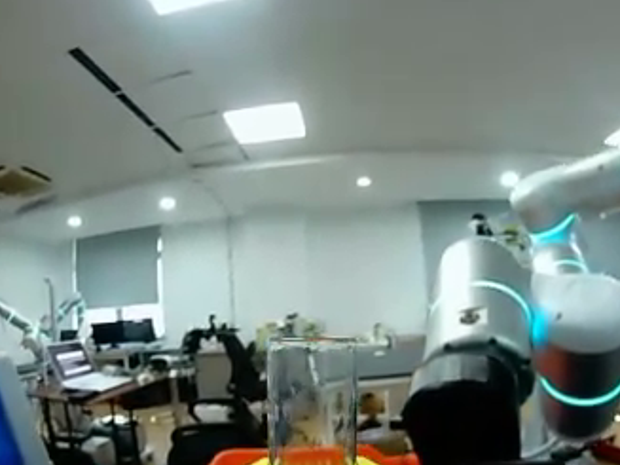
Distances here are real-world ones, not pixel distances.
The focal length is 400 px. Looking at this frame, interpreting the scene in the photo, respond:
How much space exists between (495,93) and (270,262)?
11.614ft

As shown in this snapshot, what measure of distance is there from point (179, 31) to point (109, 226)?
4.040 m

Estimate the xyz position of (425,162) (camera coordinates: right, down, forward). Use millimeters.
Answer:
(1212, -776, 4136)

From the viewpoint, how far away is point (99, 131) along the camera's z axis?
291.9 centimetres

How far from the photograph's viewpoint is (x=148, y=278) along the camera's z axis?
5422 mm

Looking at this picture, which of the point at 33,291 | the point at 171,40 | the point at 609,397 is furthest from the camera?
the point at 33,291

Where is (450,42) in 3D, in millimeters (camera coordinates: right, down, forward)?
(869, -1251, 2272)

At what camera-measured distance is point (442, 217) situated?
5423 mm

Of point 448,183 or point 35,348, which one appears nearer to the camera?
point 35,348

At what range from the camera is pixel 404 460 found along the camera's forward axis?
49.1 centimetres

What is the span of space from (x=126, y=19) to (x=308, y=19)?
99.5 centimetres

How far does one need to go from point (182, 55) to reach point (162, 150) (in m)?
1.444

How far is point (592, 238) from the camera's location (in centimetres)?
491.0

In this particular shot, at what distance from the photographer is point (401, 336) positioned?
16.014 ft

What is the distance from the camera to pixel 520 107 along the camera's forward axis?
118.13 inches

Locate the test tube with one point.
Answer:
(315, 405)

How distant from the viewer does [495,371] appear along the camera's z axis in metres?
0.197

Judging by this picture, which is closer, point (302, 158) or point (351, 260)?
point (302, 158)
